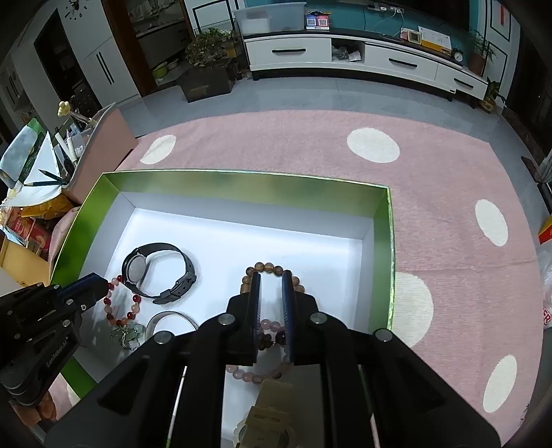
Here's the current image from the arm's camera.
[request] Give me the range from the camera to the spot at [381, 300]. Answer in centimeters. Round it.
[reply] about 10cm
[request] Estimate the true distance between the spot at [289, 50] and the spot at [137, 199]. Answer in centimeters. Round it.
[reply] about 150cm
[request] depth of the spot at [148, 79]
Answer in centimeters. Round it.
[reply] about 177cm
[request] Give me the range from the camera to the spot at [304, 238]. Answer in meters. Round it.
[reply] about 0.18m
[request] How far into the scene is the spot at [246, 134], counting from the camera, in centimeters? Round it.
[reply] about 28cm
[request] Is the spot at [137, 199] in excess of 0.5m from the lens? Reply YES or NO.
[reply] NO
